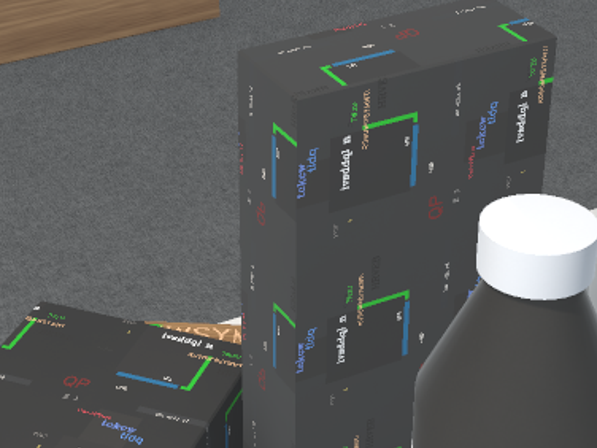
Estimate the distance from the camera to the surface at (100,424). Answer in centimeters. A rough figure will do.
54

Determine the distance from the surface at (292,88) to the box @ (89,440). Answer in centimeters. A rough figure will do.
15

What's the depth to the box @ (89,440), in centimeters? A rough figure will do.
53

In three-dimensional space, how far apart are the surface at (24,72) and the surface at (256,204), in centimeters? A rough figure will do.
219

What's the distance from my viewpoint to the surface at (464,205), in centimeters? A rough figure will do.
51

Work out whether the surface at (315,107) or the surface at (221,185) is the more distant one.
surface at (221,185)

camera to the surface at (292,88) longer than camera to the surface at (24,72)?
No

